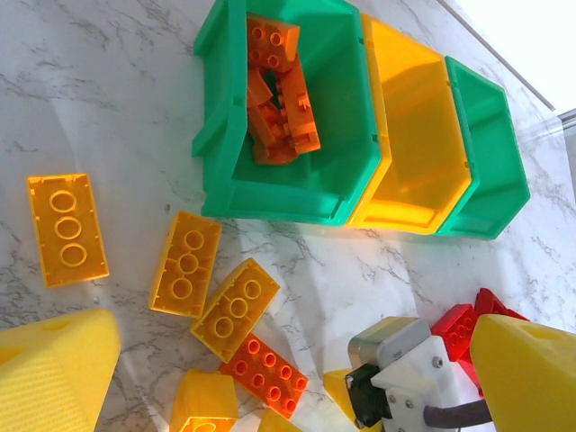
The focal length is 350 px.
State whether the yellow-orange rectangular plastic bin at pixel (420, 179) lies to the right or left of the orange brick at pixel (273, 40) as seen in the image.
Right.
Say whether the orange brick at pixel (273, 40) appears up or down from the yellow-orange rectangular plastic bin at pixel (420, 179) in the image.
Up.
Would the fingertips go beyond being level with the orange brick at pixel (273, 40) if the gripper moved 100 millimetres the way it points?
No.
